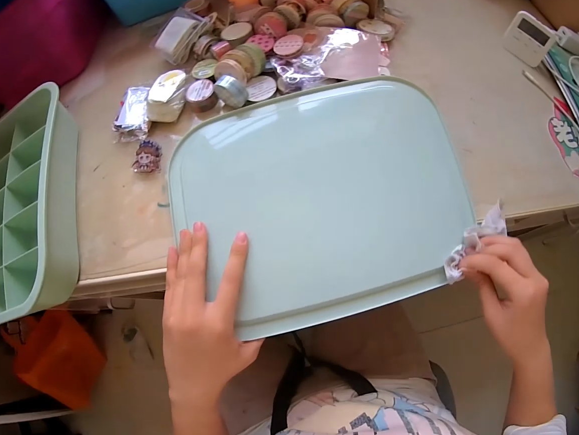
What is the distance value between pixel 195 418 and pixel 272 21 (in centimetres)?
45.3

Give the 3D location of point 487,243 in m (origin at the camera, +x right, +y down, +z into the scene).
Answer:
(0.200, 0.023, 0.264)

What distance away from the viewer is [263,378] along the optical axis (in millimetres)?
447

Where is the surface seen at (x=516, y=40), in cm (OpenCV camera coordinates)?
(35.8, -30.3, 33.6)

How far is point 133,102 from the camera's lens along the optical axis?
13.47 inches

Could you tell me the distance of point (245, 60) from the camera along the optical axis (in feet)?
1.050

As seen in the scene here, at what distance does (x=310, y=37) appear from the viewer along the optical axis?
33.2 centimetres

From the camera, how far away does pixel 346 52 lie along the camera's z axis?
0.328 m

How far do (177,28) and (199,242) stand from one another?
0.930ft

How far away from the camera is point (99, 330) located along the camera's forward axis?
96.6 centimetres

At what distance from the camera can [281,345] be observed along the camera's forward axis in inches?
20.63

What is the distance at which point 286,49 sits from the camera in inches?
12.83

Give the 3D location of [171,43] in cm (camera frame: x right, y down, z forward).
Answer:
(-15.7, -22.9, 33.4)

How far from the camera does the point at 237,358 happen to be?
0.853 ft
